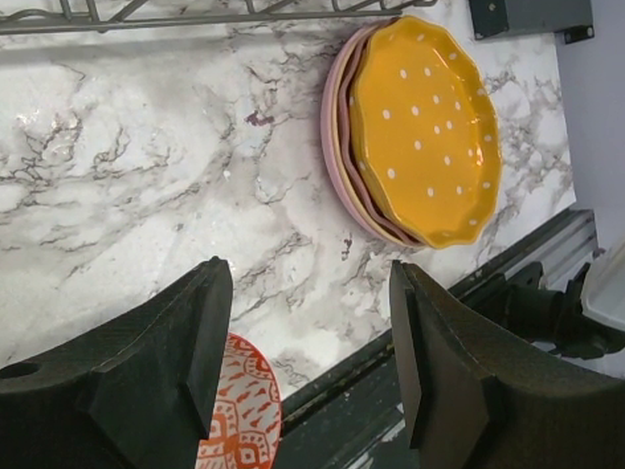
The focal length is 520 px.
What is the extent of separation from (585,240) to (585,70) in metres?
0.268

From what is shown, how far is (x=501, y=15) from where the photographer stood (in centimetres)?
55.6

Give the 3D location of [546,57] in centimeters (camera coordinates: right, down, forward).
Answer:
(34.0, -25.7, 72.6)

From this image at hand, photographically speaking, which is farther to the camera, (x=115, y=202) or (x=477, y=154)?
(x=477, y=154)

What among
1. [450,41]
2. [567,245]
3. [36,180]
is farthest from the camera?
[567,245]

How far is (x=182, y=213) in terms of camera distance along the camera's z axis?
0.340 metres

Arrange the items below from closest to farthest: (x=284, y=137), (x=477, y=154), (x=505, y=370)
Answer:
(x=505, y=370) → (x=284, y=137) → (x=477, y=154)

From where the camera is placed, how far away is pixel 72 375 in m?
0.072

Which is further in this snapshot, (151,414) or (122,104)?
(122,104)

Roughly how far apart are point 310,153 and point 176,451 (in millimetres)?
329

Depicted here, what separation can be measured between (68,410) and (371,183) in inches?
13.15

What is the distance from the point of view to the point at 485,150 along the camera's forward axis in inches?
19.38

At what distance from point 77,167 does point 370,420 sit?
1.064 feet

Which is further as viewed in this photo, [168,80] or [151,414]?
[168,80]

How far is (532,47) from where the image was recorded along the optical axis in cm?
69.9

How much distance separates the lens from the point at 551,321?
0.569 metres

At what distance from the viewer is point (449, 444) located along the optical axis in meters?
0.085

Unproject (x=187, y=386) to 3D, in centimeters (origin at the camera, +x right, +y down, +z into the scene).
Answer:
(-2.6, 3.2, 11.2)

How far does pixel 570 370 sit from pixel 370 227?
344 millimetres

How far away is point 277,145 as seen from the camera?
393mm

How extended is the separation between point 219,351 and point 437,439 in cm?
6.7

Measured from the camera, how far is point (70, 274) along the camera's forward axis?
0.967ft

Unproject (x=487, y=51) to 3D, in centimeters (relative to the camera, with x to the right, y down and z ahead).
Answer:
(21.3, -22.3, 61.0)
